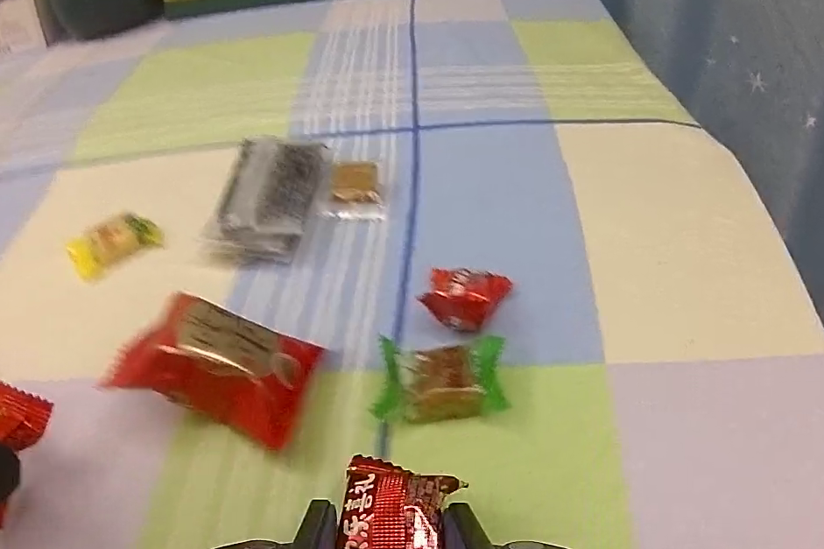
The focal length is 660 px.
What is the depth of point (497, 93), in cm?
36.6
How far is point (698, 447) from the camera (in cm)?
19.9
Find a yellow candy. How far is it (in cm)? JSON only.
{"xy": [116, 238], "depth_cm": 28.8}
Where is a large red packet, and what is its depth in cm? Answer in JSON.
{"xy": [225, 365], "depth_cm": 20.4}
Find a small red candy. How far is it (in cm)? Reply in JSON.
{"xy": [466, 295], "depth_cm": 22.9}
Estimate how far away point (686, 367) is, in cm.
22.1
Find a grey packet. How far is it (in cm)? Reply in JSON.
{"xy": [269, 194], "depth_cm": 28.1}
